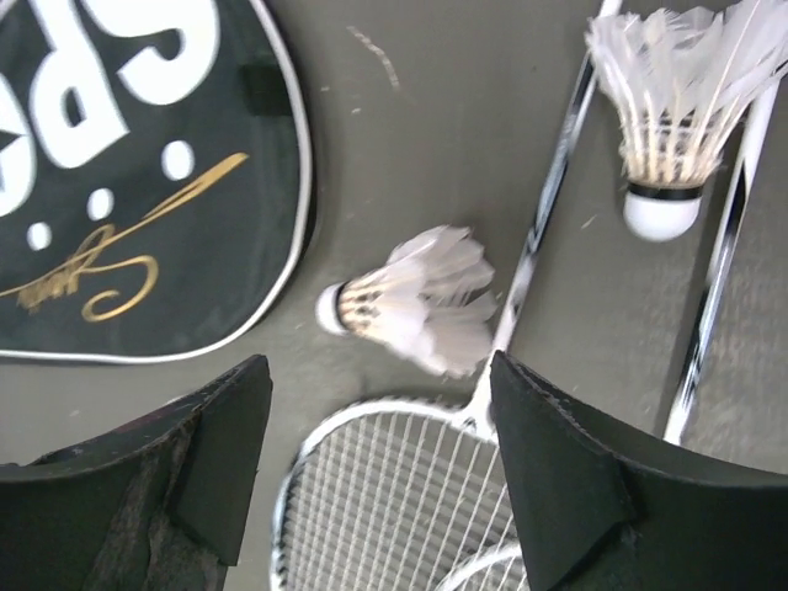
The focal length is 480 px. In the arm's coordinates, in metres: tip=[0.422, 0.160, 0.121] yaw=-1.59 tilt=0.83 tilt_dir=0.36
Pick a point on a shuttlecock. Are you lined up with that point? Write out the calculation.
Shuttlecock: pixel (392, 304)
Spot straight below the gripper: (433, 333)
Gap right in the picture ≈ -0.020 m
Gap up in the picture ≈ 0.011 m
Picture right, in the arm's axes = (cos(yaw), sin(yaw)) = (cos(-1.59), sin(-1.59)) = (-0.019, -1.000)
Picture up, in the arm's axes = (-sin(yaw), cos(yaw)) = (1.000, -0.019)
Move = gap right × picture right + gap up × picture up = -0.020 × (-0.019, -1.000) + 0.011 × (1.000, -0.019) = (0.011, 0.020) m
Goal = tip + move = (0.422, 0.160) + (0.011, 0.020) = (0.433, 0.180) m
Distance to move = √(0.011² + 0.020²) = 0.023 m
Lined up (within 0.02 m)? 0.023 ≥ 0.02, so no
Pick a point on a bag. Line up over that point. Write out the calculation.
Bag: pixel (156, 153)
Spot straight below the gripper: (433, 333)
Gap right in the picture ≈ -0.171 m
Gap up in the picture ≈ 0.087 m
Picture right, in the arm's axes = (cos(yaw), sin(yaw)) = (cos(-1.59), sin(-1.59)) = (-0.019, -1.000)
Picture up, in the arm's axes = (-sin(yaw), cos(yaw)) = (1.000, -0.019)
Move = gap right × picture right + gap up × picture up = -0.171 × (-0.019, -1.000) + 0.087 × (1.000, -0.019) = (0.090, 0.169) m
Goal = tip + move = (0.422, 0.160) + (0.090, 0.169) = (0.512, 0.329) m
Distance to move = √(0.090² + 0.169²) = 0.191 m
Lined up to begin with (within 0.02 m)? 0.191 ≥ 0.02, so no
